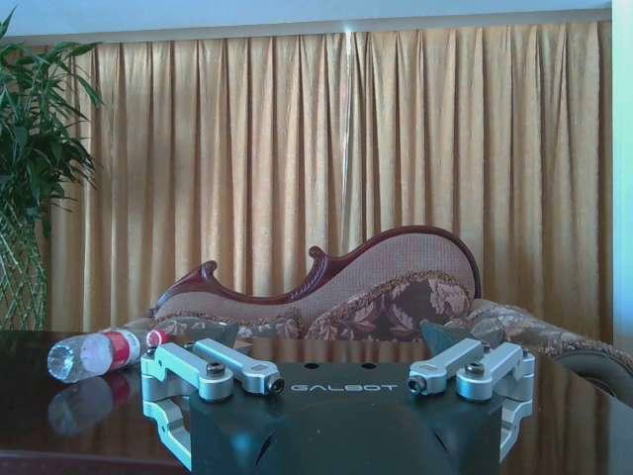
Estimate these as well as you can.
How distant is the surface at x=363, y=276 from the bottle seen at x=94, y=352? 146.5 cm
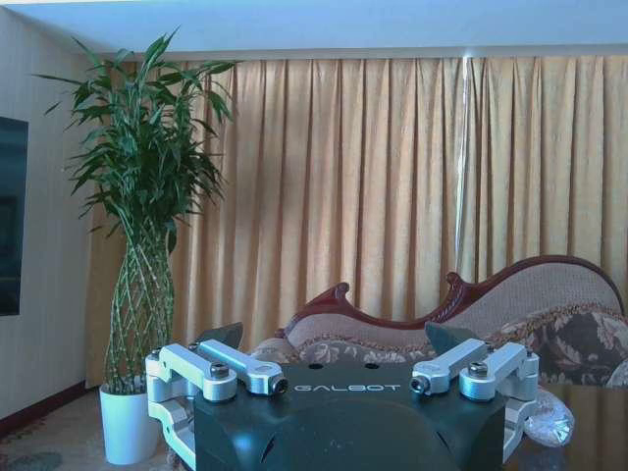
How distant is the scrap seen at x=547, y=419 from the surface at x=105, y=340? 278.5 cm
